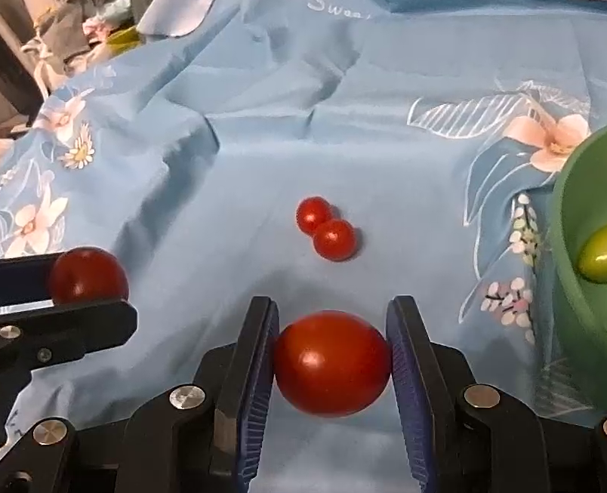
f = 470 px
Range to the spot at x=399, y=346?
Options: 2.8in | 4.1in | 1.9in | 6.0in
4.1in

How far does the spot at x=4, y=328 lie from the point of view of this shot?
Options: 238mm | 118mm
118mm

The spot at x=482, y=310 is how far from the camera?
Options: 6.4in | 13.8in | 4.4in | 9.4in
9.4in

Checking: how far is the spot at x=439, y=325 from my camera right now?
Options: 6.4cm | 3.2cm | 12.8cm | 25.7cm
25.7cm

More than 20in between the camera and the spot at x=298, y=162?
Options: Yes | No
No

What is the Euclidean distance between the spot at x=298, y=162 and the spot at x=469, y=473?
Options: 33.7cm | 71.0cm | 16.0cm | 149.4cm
33.7cm

